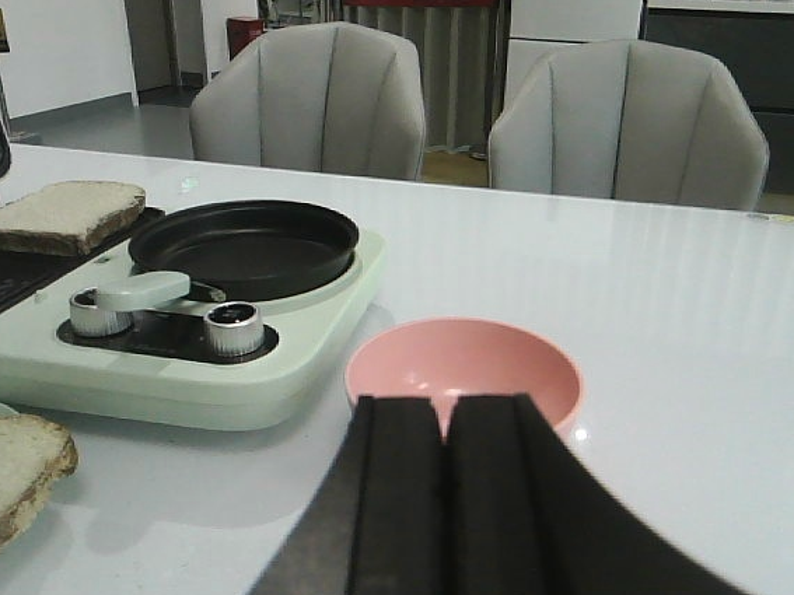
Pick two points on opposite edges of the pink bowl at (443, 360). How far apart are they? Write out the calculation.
Real size ≈ 13.1 cm
Edges: (346, 375), (580, 378)
Size in pixels = √((580 - 346)² + (378 - 375)²) = 234 px
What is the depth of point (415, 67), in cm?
133.9
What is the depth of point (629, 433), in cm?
43.2
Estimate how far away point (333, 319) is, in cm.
43.6
